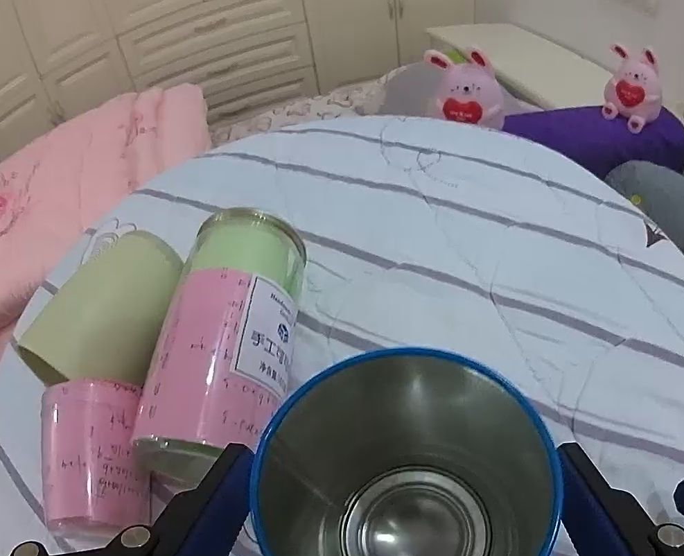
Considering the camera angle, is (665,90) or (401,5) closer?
(665,90)

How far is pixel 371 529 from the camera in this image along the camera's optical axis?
0.515 feet

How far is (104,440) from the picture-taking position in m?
0.163

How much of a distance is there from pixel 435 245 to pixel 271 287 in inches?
4.75

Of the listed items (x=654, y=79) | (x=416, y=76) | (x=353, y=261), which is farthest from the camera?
(x=416, y=76)

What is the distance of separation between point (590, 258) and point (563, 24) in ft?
4.676

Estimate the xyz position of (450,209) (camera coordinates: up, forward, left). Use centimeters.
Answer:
(5.0, 29.6, -7.6)

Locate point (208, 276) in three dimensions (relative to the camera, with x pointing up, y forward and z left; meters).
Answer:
(0.002, 0.197, 0.063)

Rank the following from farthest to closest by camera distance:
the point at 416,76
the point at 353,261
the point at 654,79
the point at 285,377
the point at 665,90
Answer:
1. the point at 416,76
2. the point at 665,90
3. the point at 654,79
4. the point at 353,261
5. the point at 285,377

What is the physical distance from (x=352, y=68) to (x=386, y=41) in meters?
0.205

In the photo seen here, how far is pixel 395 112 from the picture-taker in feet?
3.786

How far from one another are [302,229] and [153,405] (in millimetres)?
180

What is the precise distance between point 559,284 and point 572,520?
18.5cm

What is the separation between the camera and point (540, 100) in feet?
3.033

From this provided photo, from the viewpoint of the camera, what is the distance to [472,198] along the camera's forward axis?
301 mm

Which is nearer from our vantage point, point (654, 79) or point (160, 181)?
point (160, 181)

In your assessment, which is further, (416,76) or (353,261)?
(416,76)

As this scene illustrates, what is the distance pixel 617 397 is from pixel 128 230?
39.0 centimetres

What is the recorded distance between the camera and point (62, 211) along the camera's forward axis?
2.575 ft

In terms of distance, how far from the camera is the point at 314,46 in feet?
5.665

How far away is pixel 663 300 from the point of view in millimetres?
213

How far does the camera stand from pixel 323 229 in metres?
0.303

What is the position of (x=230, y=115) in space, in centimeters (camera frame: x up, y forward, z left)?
(76.0, 184.9, 53.1)
